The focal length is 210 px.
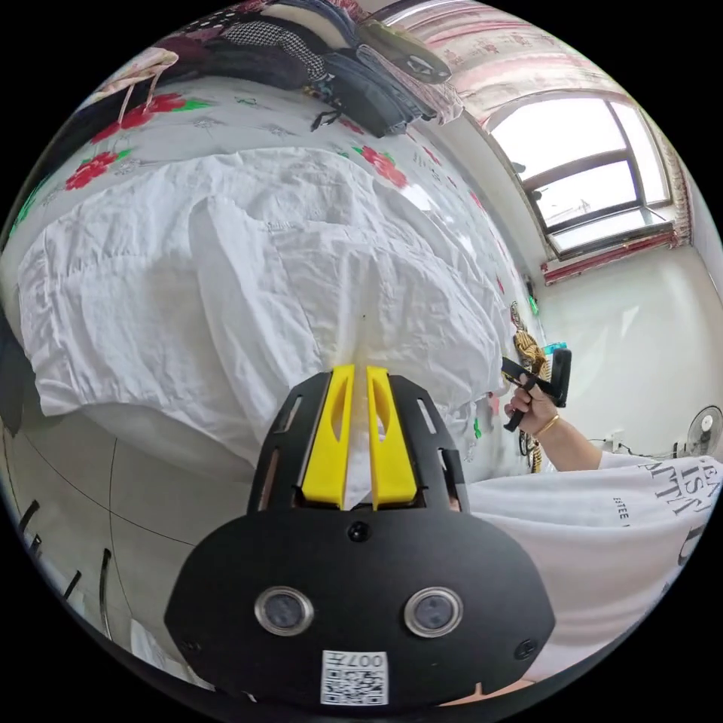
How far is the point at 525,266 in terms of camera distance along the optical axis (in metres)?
1.835

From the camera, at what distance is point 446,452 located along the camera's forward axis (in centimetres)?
7.4

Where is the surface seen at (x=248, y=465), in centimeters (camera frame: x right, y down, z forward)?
(-8.5, 7.0, 13.1)

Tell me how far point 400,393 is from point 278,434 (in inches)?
2.29

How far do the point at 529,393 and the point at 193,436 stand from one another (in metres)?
0.484

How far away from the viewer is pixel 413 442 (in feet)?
0.254

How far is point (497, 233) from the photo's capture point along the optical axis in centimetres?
131.6

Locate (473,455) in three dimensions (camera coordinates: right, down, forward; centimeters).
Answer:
(19.7, 15.8, 33.7)

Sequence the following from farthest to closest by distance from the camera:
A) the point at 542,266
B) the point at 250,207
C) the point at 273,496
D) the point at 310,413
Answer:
the point at 542,266
the point at 250,207
the point at 310,413
the point at 273,496

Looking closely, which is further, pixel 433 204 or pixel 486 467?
pixel 433 204

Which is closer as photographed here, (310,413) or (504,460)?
(310,413)

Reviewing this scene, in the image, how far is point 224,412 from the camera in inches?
4.94

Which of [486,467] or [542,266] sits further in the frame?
[542,266]

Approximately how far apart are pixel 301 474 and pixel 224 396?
3.91 inches

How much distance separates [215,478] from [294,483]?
0.350 feet

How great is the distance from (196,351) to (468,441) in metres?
0.388

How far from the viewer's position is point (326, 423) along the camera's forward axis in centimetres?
8.4

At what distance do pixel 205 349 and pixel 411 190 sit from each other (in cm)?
58.2

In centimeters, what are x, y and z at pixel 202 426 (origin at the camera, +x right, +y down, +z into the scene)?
(-10.9, 3.9, 11.5)

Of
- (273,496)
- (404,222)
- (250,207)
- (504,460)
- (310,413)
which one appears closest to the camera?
(273,496)

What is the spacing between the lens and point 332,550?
0.135 feet

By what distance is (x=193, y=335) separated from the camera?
0.120 meters

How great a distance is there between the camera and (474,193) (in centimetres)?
123.4
